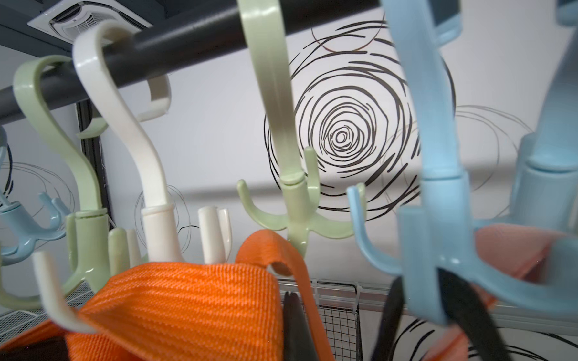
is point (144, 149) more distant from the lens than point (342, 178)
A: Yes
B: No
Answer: B: No
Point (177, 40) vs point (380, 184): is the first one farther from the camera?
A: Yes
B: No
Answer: B: No
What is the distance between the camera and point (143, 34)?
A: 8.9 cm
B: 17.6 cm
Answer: A: 8.9 cm
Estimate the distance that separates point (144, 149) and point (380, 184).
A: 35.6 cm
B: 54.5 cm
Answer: A: 35.6 cm
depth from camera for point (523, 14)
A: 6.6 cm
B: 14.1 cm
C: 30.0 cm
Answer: C: 30.0 cm
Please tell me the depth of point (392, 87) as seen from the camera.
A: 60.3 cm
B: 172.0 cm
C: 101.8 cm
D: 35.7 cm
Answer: D: 35.7 cm
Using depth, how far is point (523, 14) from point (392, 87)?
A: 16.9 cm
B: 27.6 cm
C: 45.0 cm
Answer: A: 16.9 cm
